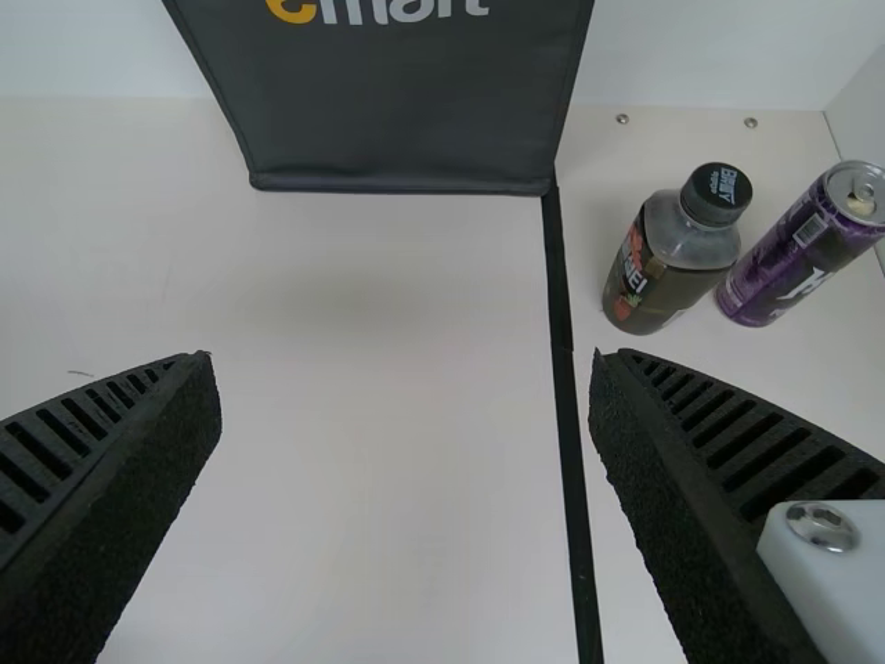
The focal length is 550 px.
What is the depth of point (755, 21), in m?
0.517
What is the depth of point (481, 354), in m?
0.472
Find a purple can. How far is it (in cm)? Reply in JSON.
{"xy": [802, 249], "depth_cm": 39.2}
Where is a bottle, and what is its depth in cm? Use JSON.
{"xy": [674, 252], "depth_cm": 37.4}
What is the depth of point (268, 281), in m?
0.499
